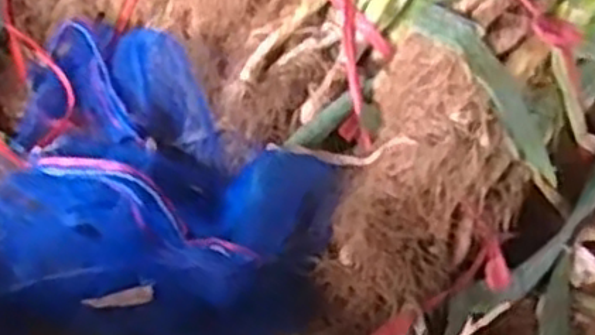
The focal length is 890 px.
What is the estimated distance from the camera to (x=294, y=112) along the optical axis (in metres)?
1.135

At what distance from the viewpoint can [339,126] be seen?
3.628 ft

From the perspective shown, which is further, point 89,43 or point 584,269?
point 89,43

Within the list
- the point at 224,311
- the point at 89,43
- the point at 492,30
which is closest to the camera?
the point at 224,311

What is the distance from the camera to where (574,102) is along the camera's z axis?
114.7cm

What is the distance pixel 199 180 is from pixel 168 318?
9.59 inches

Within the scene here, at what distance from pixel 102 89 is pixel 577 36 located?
642mm

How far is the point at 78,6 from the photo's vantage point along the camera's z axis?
139.4cm

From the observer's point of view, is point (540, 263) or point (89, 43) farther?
point (89, 43)

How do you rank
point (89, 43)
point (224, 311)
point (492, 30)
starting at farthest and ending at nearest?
point (89, 43) > point (492, 30) > point (224, 311)

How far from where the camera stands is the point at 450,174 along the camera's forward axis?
3.312ft

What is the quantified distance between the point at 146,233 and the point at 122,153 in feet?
0.653

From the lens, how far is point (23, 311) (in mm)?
1036

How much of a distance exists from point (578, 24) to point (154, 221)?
1.900 ft

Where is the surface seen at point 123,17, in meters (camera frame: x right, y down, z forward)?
(-0.265, -0.228, 1.361)

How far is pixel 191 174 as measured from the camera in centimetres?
117.2

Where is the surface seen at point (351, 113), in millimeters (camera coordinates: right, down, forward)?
(66, -66, 1106)

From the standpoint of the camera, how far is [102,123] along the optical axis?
125.4 cm

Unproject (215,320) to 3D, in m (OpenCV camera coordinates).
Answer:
(-0.091, 0.169, 0.982)

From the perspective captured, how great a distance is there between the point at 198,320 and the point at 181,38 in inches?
16.48

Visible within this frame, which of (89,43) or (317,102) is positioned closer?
(317,102)

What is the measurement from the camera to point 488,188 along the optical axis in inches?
41.24

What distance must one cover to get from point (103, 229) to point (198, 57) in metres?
0.277
